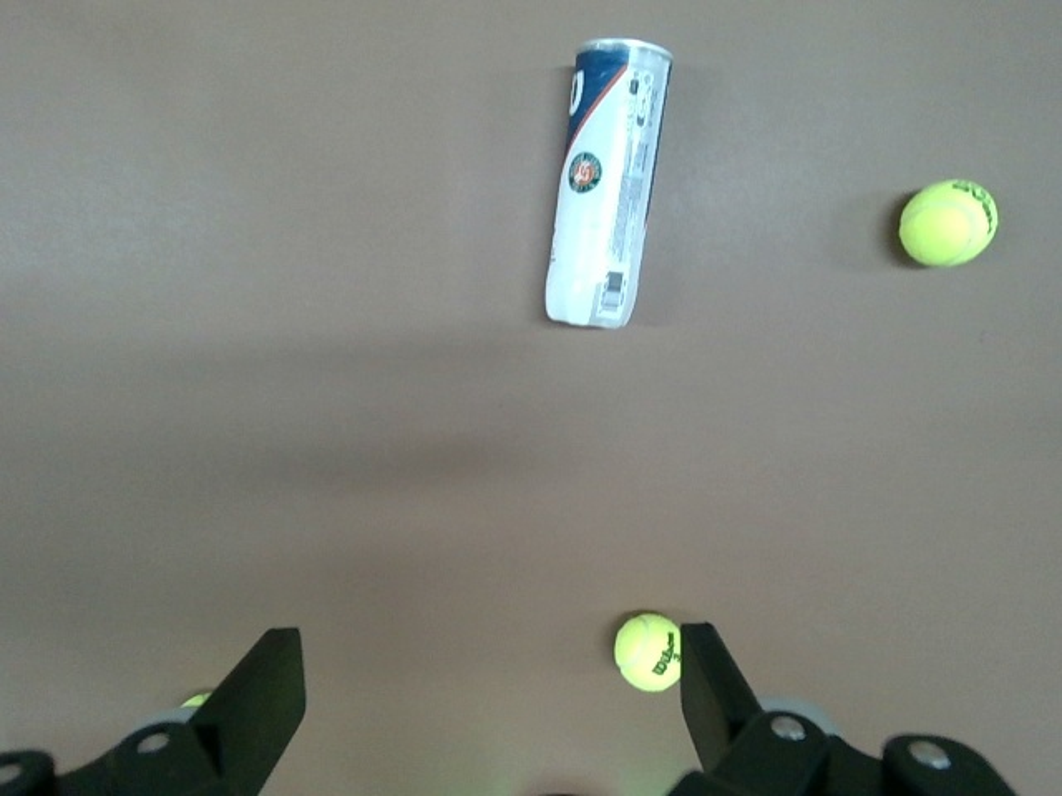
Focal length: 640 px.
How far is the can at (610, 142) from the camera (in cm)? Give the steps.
Physical span ≈ 20.9 cm
Edge pixels: (583, 326), (626, 40)
Apparent span = √((626 − 583)² + (326 − 40)²) = 289 px
Distance = focal length × physical span ÷ apparent span = 640 × 20.9 ÷ 289 = 46.3 cm
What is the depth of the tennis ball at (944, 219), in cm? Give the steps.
Physical span ≈ 6.5 cm
Edge pixels: (918, 193), (978, 252)
Apparent span = √((978 − 918)² + (252 − 193)²) = 84 px
Distance = focal length × physical span ÷ apparent span = 640 × 6.5 ÷ 84 = 49.5 cm
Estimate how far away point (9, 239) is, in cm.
58.6
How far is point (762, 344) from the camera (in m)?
0.575
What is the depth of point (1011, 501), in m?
0.595
